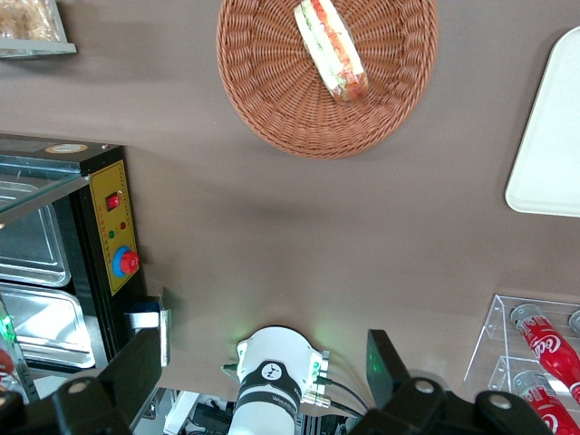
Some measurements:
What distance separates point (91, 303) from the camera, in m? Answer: About 0.621 metres.
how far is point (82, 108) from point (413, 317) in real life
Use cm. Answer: About 72.8 centimetres.
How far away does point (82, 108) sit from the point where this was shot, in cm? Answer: About 60.9 centimetres.
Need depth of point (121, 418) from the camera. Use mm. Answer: About 87 millimetres.
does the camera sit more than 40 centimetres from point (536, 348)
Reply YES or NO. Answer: YES.
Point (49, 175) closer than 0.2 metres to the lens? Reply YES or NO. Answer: NO.
